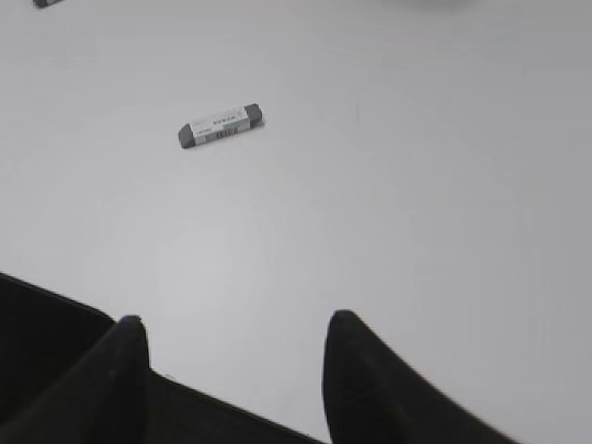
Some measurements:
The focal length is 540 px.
Counting only the direction the gripper points, the eraser near (235, 121) is ahead of the jaw tips by 30.1 centimeters.
